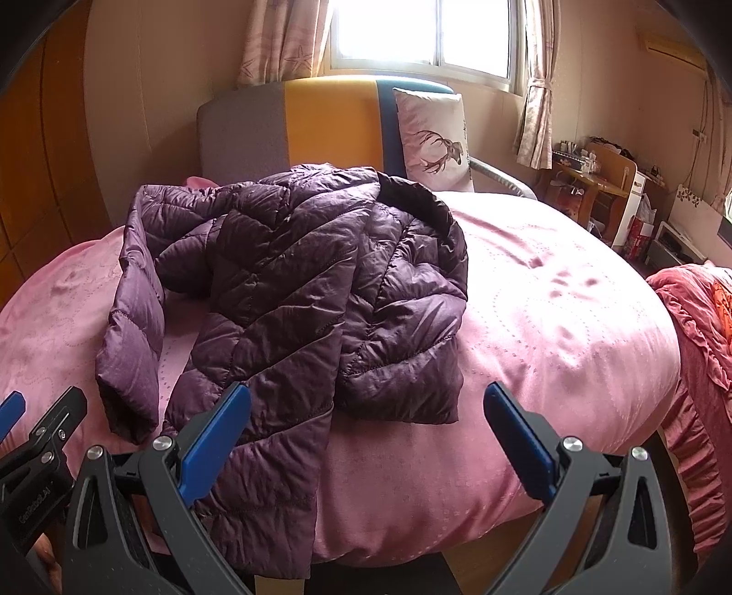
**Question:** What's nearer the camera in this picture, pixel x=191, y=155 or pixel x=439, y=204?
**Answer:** Pixel x=439, y=204.

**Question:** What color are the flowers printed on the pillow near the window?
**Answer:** No flowers; it shows a deer.

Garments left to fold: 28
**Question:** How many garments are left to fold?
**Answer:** There are 28 garments left to fold.

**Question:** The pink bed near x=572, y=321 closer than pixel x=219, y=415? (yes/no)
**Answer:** No.

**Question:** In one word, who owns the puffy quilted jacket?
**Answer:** Unknown

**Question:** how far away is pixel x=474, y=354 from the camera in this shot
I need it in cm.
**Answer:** Roughly 24.8cm.

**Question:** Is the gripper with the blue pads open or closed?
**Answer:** The gripper is open.

